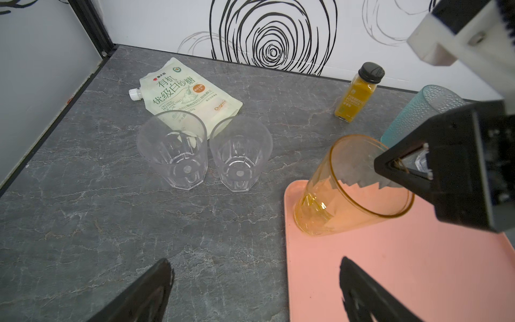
1. Which way would you flick the cream spouted pouch, left or right from the camera's view, to widen its gap to the yellow black-capped bottle at <358, 94>?
Left.
2. If something were placed exactly halfway between the yellow black-capped bottle at <358, 94> and the cream spouted pouch, would it appear to the right of the yellow black-capped bottle at <358, 94>?
No.
